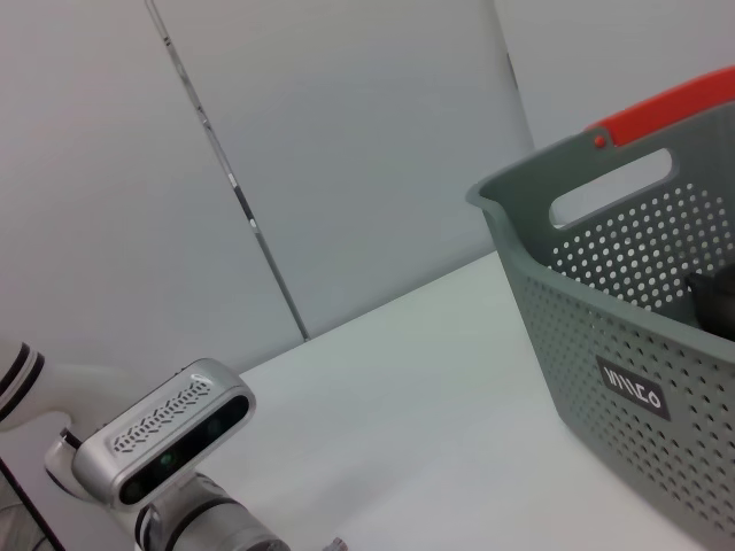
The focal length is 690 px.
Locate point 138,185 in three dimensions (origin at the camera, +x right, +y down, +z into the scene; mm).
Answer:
(-264, -103, 781)

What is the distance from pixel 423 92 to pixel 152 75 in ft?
1.012

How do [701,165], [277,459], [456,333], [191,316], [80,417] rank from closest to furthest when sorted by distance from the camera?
[80,417] → [701,165] → [277,459] → [456,333] → [191,316]

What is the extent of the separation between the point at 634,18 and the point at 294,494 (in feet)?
1.715

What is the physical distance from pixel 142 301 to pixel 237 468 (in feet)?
0.879

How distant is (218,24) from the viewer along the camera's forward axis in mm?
755

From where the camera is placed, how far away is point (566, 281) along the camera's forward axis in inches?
15.13

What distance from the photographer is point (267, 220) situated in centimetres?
83.0

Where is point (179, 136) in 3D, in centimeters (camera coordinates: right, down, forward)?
(-21.7, -15.8, 77.7)

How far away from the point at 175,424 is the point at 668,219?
1.341ft

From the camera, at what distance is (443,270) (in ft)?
2.983

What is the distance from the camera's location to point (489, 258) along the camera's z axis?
887 mm

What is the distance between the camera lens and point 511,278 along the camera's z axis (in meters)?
0.474

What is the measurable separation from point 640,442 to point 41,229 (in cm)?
65.4

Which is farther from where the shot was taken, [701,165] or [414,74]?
[414,74]

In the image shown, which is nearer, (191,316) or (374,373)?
(374,373)

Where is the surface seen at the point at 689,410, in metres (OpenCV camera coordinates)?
(0.148, 0.062, 0.330)

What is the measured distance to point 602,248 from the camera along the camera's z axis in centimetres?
55.2

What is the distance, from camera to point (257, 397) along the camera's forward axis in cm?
77.3

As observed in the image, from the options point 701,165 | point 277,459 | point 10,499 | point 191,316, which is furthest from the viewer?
point 10,499

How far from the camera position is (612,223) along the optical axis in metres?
0.550

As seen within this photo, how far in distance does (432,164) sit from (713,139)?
37.2 centimetres

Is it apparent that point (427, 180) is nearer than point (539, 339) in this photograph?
No
